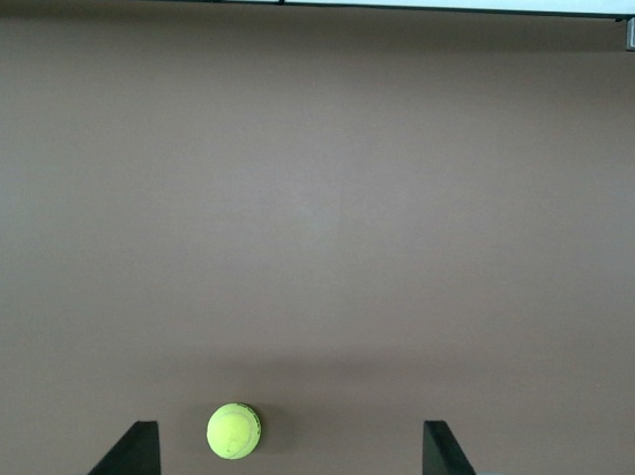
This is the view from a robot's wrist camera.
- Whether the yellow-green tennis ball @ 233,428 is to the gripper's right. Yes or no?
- No
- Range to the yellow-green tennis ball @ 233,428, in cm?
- 54.7 centimetres
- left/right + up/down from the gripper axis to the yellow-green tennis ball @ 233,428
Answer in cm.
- 9.7 centimetres to the left / 17.6 centimetres down
